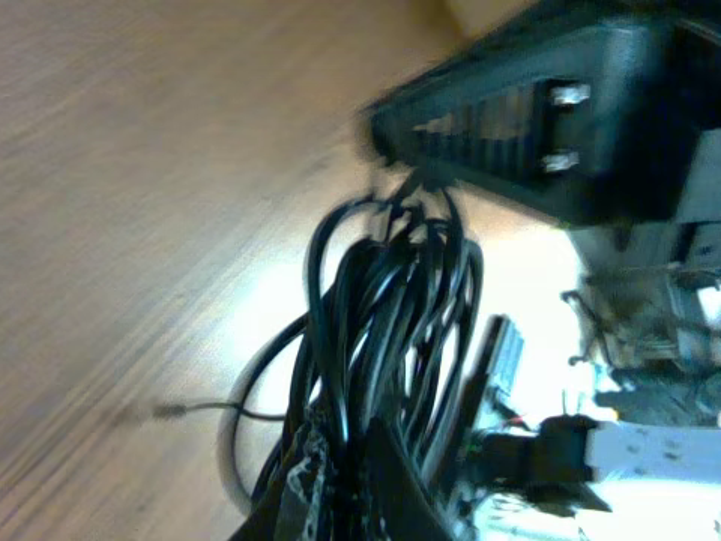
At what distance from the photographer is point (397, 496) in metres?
0.065

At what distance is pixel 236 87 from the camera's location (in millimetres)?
454

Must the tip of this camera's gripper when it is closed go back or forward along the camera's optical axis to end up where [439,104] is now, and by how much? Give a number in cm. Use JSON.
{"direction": "forward", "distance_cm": 5.4}

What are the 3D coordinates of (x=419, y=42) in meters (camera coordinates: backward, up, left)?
(-0.679, 0.318, -0.083)

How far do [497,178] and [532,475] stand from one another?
0.408 meters

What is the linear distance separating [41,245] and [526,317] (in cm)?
62.3

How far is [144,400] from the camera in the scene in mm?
348

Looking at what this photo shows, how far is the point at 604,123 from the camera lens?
0.142 meters

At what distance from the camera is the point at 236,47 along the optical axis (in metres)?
0.463

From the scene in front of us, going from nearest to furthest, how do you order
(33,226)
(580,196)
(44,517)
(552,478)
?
1. (580,196)
2. (44,517)
3. (33,226)
4. (552,478)

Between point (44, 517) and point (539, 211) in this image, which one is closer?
point (539, 211)

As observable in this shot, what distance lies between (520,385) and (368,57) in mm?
462

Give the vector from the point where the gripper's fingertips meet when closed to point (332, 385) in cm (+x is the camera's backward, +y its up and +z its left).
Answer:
(0.1, 1.2, 0.3)

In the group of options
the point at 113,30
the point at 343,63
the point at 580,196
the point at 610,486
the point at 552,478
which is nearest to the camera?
the point at 580,196

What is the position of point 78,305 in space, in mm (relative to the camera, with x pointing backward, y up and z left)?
(-331, -24, 193)

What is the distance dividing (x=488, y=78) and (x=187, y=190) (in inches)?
12.46

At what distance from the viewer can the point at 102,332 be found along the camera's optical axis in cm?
33.8

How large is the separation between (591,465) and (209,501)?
1.065ft

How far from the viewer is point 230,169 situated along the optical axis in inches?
17.04

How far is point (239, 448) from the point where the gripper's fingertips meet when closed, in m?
0.328

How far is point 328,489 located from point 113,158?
36.6 cm

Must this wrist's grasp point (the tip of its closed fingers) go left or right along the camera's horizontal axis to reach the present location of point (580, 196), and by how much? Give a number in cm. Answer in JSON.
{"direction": "right", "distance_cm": 7.2}

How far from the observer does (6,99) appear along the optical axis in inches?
12.75

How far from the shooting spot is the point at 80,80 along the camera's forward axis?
1.178 feet

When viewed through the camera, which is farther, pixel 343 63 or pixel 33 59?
pixel 343 63

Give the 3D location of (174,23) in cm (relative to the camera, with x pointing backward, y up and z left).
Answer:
(-42.2, 21.6, 16.2)

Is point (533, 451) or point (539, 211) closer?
point (539, 211)
